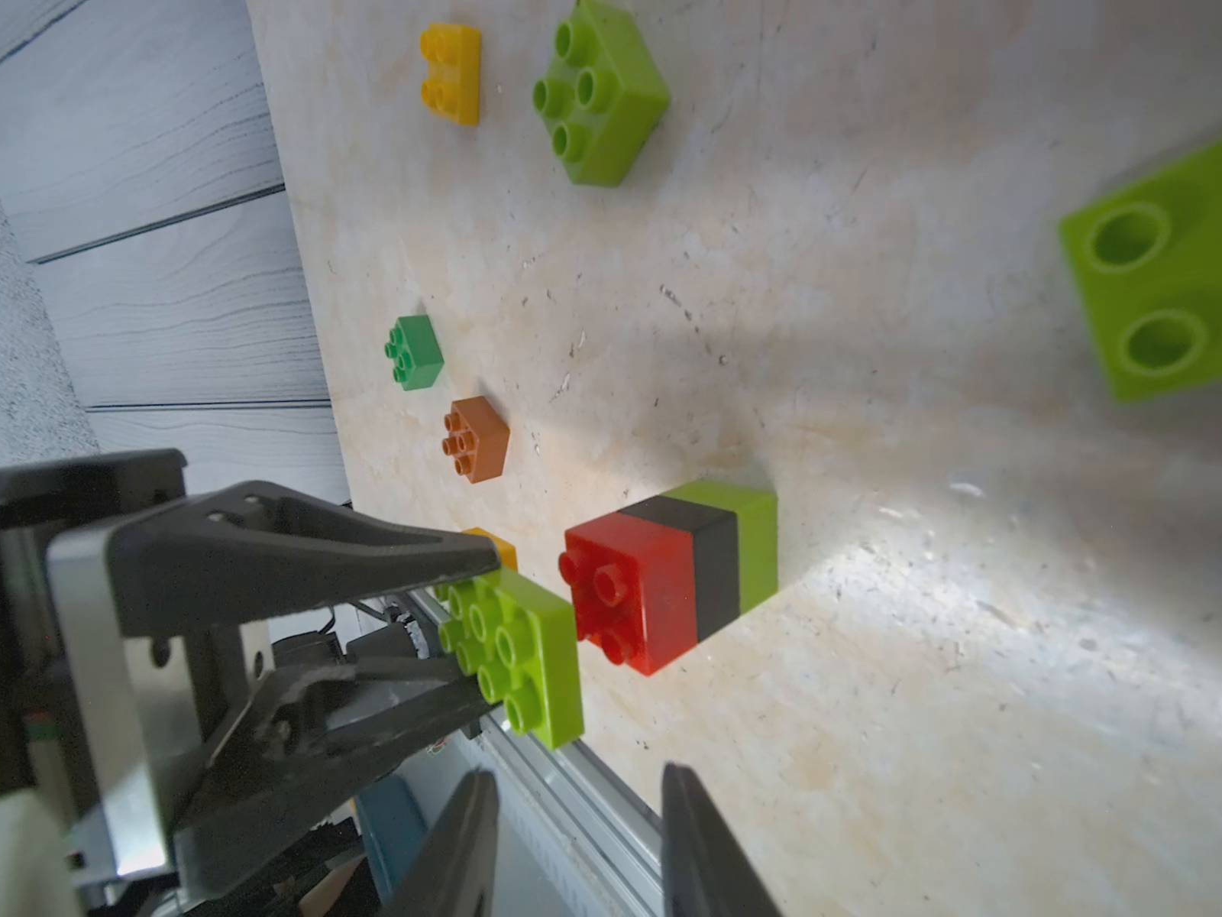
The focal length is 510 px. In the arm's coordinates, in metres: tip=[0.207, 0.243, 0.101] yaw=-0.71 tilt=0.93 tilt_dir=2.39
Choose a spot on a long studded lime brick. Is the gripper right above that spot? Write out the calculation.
Long studded lime brick: pixel (533, 659)
Spot straight below the gripper: (843, 595)
Error right in the image ≈ -0.026 m
Error up in the image ≈ 0.005 m (as if seen from straight overhead; perspective puts the point's pixel below the landing spot)
Image right, in the arm's axes = (cos(yaw), sin(yaw)) = (cos(-0.71), sin(-0.71)) = (0.758, -0.652)
Image up, in the arm's axes = (-sin(yaw), cos(yaw)) = (0.652, 0.758)
Move = error right * image right + error up * image up = -0.026 * (0.758, -0.652) + 0.005 * (0.652, 0.758) = (-0.016, 0.021) m
Target = tip + move = (0.207, 0.243) + (-0.016, 0.021) = (0.191, 0.264) m
Distance to move = sqrt((-0.016)^2 + 0.021^2) = 0.026 m
Lined up (within 0.02 m)? 0.026 >= 0.02, so no
